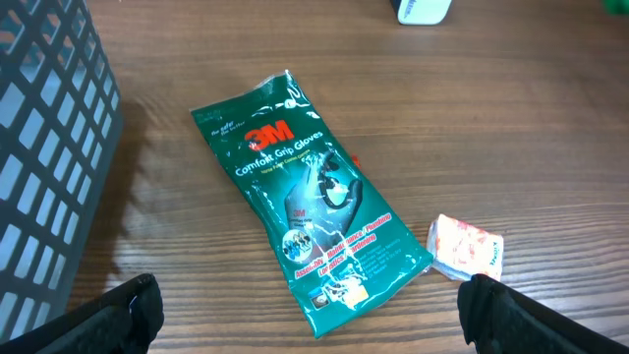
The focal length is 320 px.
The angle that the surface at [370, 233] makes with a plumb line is 85°.
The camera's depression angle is 60°.
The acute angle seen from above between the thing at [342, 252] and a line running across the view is 58°.
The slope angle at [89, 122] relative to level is 84°.
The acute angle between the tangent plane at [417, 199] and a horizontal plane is 0°.
